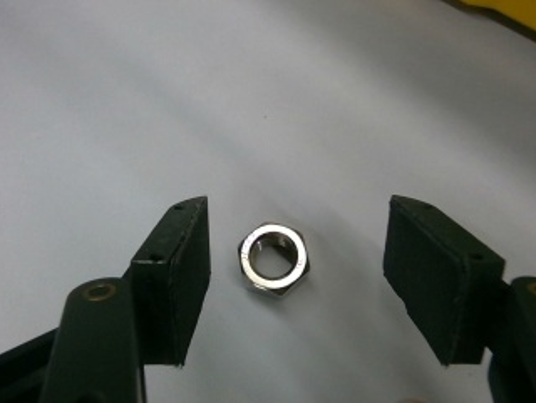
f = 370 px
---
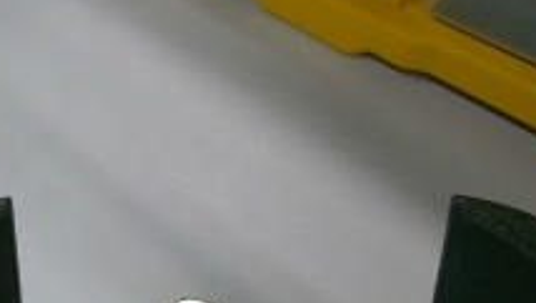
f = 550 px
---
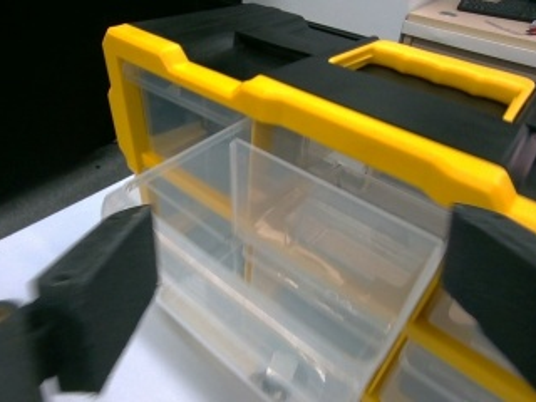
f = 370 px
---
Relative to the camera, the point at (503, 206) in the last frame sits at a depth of 0.134 m.
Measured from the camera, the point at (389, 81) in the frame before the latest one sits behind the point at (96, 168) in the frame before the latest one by 0.035 m.
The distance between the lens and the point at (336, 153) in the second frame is 0.210 m.
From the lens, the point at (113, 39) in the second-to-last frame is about 0.245 m away.
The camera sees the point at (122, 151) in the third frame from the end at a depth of 0.139 m.
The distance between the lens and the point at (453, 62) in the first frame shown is 0.149 m.
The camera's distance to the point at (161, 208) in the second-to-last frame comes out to 0.191 m.
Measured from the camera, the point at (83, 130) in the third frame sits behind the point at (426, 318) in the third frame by 1.283 m.
